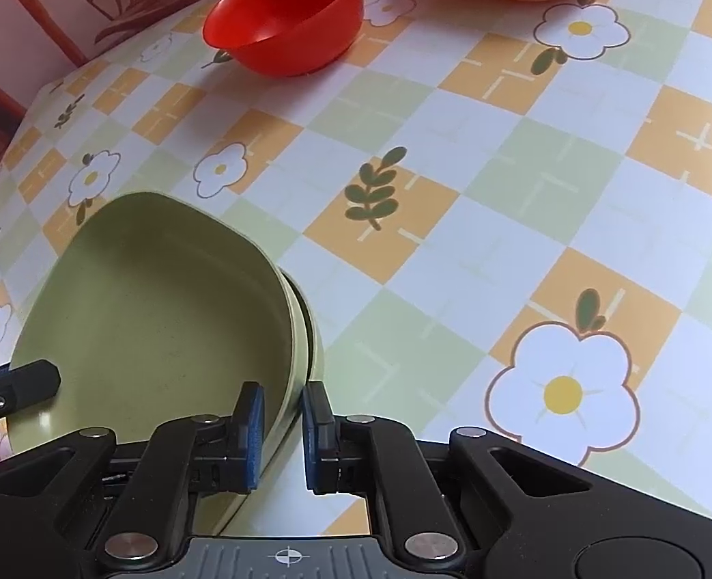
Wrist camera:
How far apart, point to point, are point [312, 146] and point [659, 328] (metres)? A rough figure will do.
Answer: 0.21
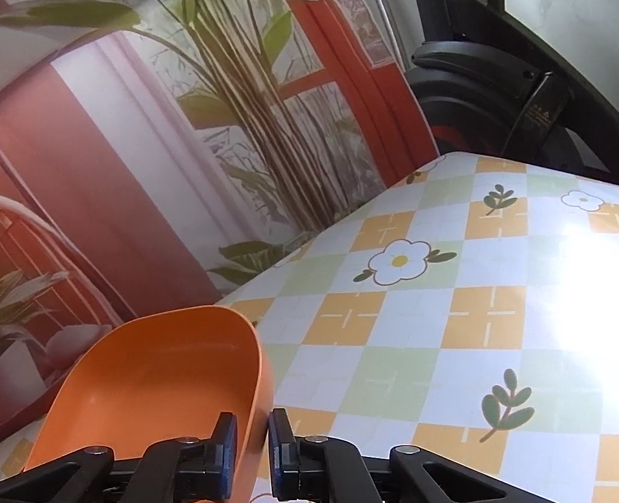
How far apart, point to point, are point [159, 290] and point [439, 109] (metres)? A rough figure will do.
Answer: 0.55
